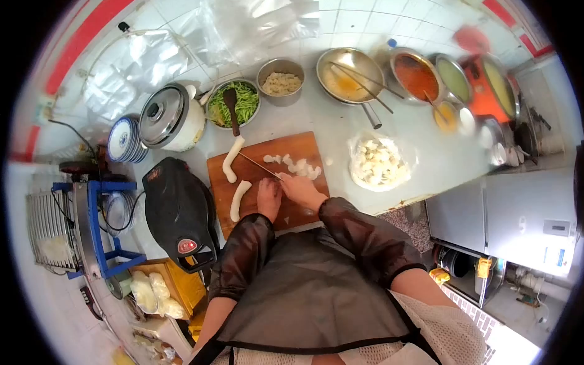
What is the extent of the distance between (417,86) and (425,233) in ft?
4.575

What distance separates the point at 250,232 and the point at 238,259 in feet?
0.313

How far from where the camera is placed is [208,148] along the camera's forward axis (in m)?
0.657

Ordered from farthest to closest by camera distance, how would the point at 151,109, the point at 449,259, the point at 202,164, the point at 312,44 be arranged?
the point at 449,259 → the point at 202,164 → the point at 312,44 → the point at 151,109

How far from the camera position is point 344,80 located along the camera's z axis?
0.626 m

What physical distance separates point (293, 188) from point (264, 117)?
30.7 cm

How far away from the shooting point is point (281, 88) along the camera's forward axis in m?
0.618

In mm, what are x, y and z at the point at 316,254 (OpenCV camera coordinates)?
(47, 140, 352)

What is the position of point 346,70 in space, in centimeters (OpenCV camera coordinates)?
(19.0, -40.5, 58.0)

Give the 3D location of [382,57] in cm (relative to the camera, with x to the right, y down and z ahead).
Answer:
(32.9, -46.7, 53.6)

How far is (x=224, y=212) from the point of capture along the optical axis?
0.613 metres

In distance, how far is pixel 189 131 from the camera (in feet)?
1.819

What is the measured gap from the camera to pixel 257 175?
2.013 feet

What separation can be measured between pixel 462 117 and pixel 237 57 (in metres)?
0.952

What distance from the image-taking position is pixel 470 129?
0.593m

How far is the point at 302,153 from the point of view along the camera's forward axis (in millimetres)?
624

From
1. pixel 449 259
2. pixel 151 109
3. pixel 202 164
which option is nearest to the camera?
pixel 151 109

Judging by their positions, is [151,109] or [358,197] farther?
[358,197]

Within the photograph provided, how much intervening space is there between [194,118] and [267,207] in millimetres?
391

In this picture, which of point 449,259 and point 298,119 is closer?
point 298,119

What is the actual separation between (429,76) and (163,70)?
934 mm

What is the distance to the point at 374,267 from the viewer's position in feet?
1.092
